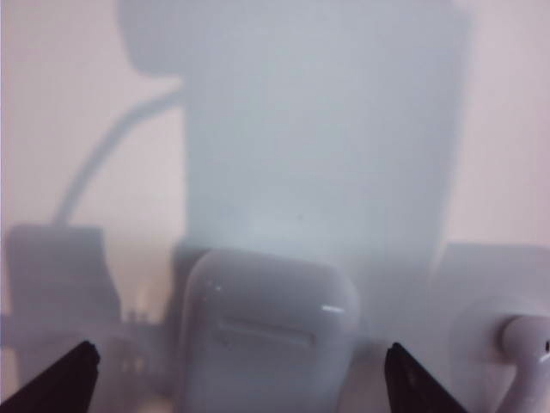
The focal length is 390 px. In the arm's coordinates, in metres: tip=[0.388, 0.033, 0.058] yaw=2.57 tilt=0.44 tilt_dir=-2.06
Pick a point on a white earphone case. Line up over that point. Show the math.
White earphone case: pixel (268, 345)
Going straight down, the gripper lands at: (243, 357)
Error right in the image ≈ 0.006 m
Error up in the image ≈ 0.004 m
Image right, in the arm's axes = (cos(yaw), sin(yaw)) = (cos(2.57), sin(2.57)) = (-0.841, 0.541)
Image up, in the arm's axes = (-sin(yaw), cos(yaw)) = (-0.541, -0.841)
Move = error right × image right + error up × image up = 0.006 × (-0.841, 0.541) + 0.004 × (-0.541, -0.841) = (-0.007, 0.000) m
Goal = tip + move = (0.388, 0.033) + (-0.007, 0.000) = (0.381, 0.033) m
Length of the move = √((-0.007)² + 0.000²) = 0.007 m
Lined up already (within 0.02 m)? 0.007 < 0.02, so yes
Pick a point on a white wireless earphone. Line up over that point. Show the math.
White wireless earphone: pixel (524, 348)
Going straight down, the gripper lands at: (243, 357)
Error right in the image ≈ 0.073 m
Error up in the image ≈ -0.001 m
Image right, in the arm's axes = (cos(yaw), sin(yaw)) = (cos(2.57), sin(2.57)) = (-0.841, 0.541)
Image up, in the arm's axes = (-sin(yaw), cos(yaw)) = (-0.541, -0.841)
Move = error right × image right + error up × image up = 0.073 × (-0.841, 0.541) + (-0.001) × (-0.541, -0.841) = (-0.061, 0.040) m
Goal = tip + move = (0.388, 0.033) + (-0.061, 0.040) = (0.327, 0.073) m
Length of the move = √((-0.061)² + 0.040²) = 0.073 m
Lined up already (within 0.02 m)? 0.073 ≥ 0.02, so no
